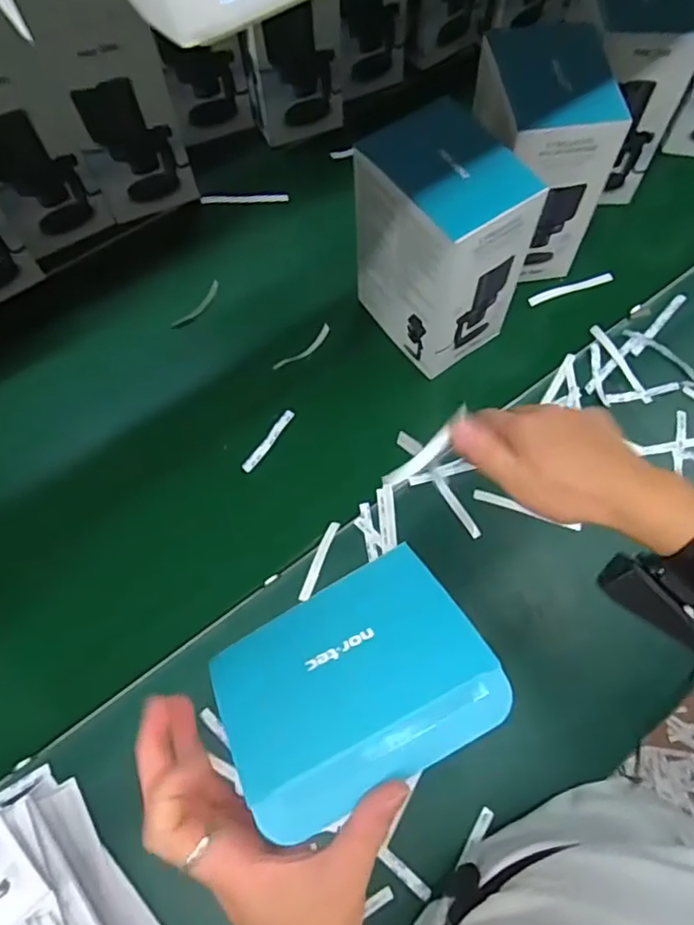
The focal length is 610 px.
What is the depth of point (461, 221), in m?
0.60
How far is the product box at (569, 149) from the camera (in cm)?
71.0
